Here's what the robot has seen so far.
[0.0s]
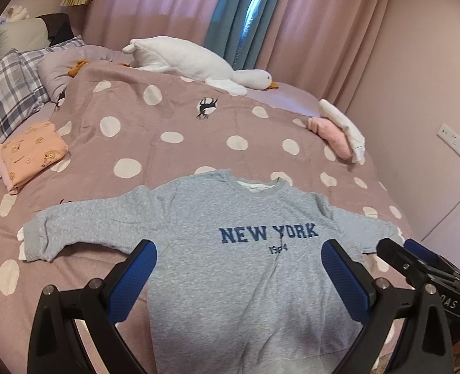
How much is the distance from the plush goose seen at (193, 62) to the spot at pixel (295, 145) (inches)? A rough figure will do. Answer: ~20 in
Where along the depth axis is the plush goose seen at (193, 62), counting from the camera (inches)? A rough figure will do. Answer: It's about 26 in away.
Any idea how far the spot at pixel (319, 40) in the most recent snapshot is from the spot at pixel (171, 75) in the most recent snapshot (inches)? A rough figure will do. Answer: It comes to 46 in.
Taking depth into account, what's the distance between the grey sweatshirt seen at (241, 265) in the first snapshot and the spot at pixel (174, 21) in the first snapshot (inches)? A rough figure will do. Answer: roughly 58 in
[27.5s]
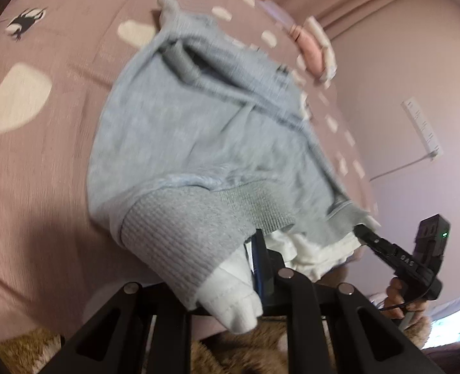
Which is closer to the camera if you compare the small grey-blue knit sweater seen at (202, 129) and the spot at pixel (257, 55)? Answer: That would be the small grey-blue knit sweater seen at (202, 129).
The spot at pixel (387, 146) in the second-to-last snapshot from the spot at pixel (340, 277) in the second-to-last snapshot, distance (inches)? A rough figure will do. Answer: It's about 57 in.
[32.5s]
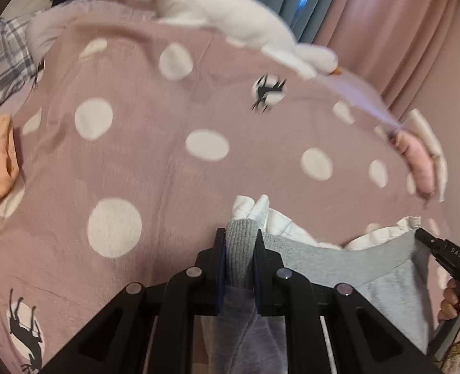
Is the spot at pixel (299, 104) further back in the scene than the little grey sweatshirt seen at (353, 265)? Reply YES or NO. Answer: YES
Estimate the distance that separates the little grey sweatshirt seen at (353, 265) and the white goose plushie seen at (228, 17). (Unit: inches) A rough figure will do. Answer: The distance is about 21 in.
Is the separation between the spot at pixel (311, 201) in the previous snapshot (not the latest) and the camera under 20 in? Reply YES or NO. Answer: YES
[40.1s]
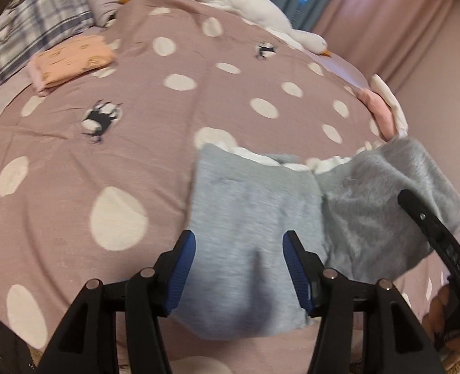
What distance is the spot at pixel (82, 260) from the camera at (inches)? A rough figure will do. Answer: I'd say 6 in.
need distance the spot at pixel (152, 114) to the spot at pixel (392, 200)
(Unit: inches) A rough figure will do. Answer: It's about 14 in.
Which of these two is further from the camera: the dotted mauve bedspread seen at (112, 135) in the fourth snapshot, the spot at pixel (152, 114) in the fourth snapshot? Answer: the spot at pixel (152, 114) in the fourth snapshot
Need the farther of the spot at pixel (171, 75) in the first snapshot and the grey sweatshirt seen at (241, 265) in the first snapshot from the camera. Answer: The spot at pixel (171, 75) in the first snapshot lies farther out.
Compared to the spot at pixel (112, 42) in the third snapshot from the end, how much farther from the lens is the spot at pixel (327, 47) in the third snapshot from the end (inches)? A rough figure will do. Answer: Around 16 in, I think.
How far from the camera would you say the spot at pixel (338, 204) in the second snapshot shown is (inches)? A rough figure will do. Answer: Somewhere near 12 in.
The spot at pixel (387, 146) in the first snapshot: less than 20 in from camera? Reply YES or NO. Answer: NO
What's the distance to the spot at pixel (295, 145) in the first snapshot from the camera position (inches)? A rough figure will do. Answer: Somewhere near 27 in.
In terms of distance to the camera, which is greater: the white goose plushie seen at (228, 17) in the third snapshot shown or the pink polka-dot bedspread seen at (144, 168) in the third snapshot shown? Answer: The white goose plushie is the more distant one.
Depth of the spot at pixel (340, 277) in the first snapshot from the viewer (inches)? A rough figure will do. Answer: I'd estimate 3 in.
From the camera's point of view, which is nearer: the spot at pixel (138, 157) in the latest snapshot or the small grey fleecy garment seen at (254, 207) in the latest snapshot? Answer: That's the small grey fleecy garment seen at (254, 207) in the latest snapshot.
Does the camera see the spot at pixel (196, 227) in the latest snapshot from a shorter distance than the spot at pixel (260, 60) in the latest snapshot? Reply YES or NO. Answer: YES
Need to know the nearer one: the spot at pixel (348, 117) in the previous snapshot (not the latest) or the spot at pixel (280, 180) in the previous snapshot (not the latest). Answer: The spot at pixel (280, 180) in the previous snapshot (not the latest) sits closer.
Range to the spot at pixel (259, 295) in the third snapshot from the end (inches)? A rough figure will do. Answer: I'd estimate 3 in.
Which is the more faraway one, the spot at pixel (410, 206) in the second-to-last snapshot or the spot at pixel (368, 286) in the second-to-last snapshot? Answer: The spot at pixel (410, 206) in the second-to-last snapshot, I'd say.
